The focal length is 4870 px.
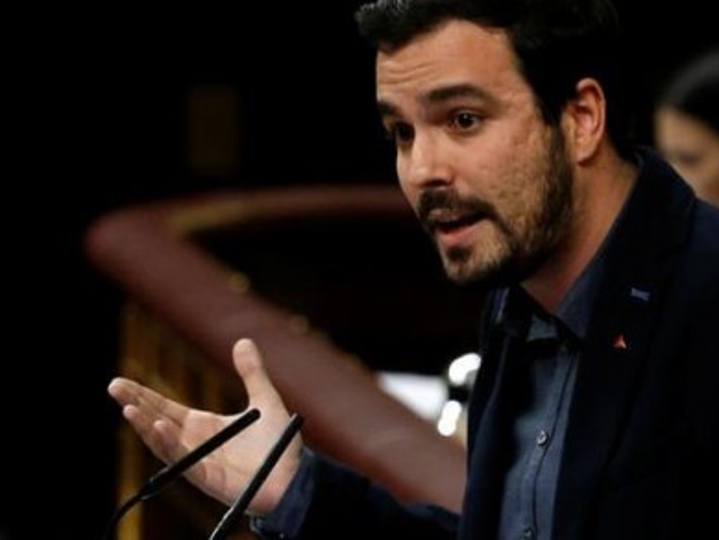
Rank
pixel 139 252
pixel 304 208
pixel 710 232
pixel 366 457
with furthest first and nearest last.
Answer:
pixel 304 208 > pixel 139 252 > pixel 366 457 > pixel 710 232

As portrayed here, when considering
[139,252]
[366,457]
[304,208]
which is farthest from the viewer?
[304,208]

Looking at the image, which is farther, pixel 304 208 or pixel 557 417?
pixel 304 208

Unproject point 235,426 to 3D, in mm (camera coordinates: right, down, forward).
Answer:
(-95, 120, 3755)

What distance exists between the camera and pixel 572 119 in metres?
3.66

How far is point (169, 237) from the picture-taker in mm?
8023

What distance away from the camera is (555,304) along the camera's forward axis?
3.69 metres

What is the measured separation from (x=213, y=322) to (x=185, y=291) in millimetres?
517

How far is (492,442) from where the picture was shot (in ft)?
12.2

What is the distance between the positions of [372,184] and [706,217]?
34.3 feet

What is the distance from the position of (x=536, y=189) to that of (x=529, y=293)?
139mm

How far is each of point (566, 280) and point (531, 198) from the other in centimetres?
10

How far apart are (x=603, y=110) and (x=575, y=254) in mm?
111

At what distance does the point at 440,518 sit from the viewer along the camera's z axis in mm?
4000

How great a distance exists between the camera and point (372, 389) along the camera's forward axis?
5.23m

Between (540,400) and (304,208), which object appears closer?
(540,400)

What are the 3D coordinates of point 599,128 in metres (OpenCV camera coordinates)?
(0.18, -0.11, 3.66)

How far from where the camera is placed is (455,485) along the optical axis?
14.4ft

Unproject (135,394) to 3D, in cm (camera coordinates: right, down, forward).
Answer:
(-18, 10, 384)

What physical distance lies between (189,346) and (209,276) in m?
0.44

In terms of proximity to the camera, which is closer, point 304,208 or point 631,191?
point 631,191

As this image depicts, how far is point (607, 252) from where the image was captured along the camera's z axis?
3.58 m

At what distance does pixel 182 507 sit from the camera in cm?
691
